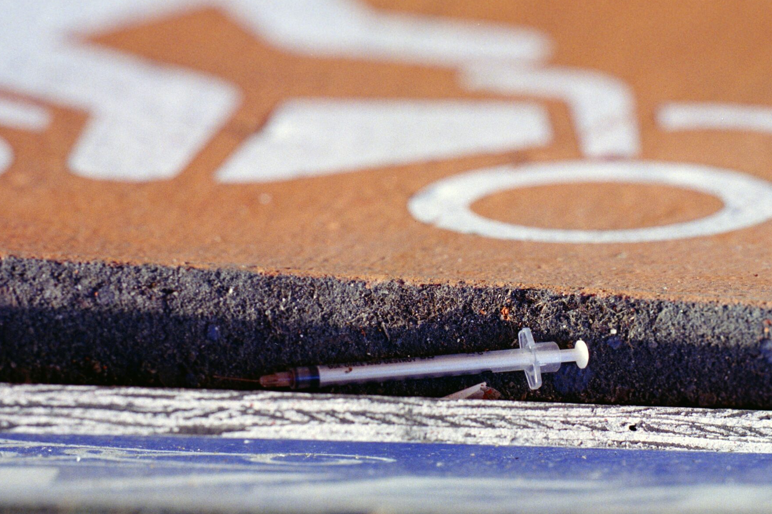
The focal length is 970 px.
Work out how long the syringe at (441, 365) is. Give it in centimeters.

around 11.8 centimetres

